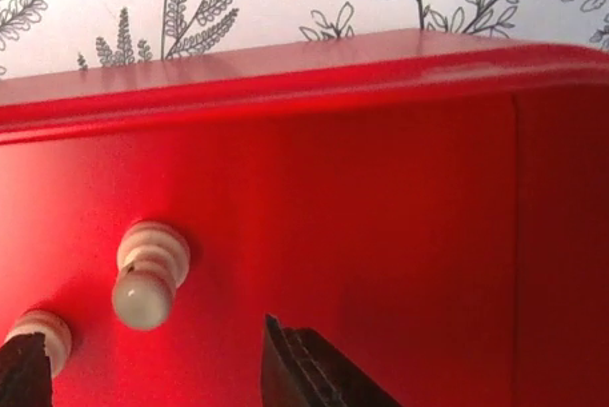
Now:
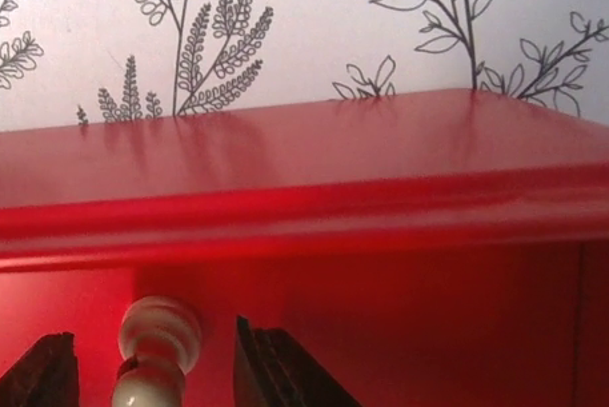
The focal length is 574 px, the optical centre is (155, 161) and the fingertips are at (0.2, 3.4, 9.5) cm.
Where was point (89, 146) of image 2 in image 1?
[88, 87]
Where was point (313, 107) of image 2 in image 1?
[283, 48]
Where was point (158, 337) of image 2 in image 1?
[154, 251]
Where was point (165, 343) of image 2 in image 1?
[160, 256]
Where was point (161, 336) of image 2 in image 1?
[157, 251]
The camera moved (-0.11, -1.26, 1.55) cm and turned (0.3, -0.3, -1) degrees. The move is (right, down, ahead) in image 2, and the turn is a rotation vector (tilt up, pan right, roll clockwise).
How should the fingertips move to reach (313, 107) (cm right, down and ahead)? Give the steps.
Same point in image 1: (283, 48)
Lens distortion: small
Corrected for the turn = (283, 48) rotated by (-0.3, 0.3, 1) degrees = (288, 53)
Shift in y = 53 − 107 = -54 px
Pixels from centre = 53 − 161 = -108 px
Depth = (focal length × move down − pixels from centre × move ahead) / shift = (574 × (-1.26) − (-108) × 1.55) / (-54) = (-723.24 − (-167.4)) / (-54) = -555.84 / (-54) = 10.3 cm
Right of the camera = (x − centre x) × depth / focal length = (313 − 155) × 10.3 / 574 = 2.8 cm
Down from the camera = (y − centre y) × depth / focal length = (107 − 161) × 10.3 / 574 = -1.0 cm
Offset = (right, down, depth) − fingertips = (2.8, -1.0, 10.3) − (0.2, 3.4, 9.5) = (2.6, -4.4, 0.8) cm
Between the fingers? no
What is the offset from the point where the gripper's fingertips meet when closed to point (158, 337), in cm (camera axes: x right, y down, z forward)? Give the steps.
Same point in image 1: (154, 251)
Lens distortion: small
Corrected for the turn = (154, 251) rotated by (-0.3, 0.3, 1) degrees = (155, 254)
Shift in y = 254 − 337 = -83 px
Pixels from centre = 254 − 161 = 93 px
Depth = (focal length × move down − pixels from centre × move ahead) / shift = (574 × (-1.26) − 93 × 1.55) / (-83) = (-723.24 − 144.15) / (-83) = -867.39 / (-83) = 10.5 cm
Right of the camera = (x − centre x) × depth / focal length = (158 − 155) × 10.5 / 574 = 0.1 cm
Down from the camera = (y − centre y) × depth / focal length = (337 − 161) × 10.5 / 574 = 3.2 cm
Offset = (right, down, depth) − fingertips = (0.1, 3.2, 10.5) − (0.2, 3.4, 9.5) = (-0.1, -0.2, 1.0) cm
Between the fingers? maybe
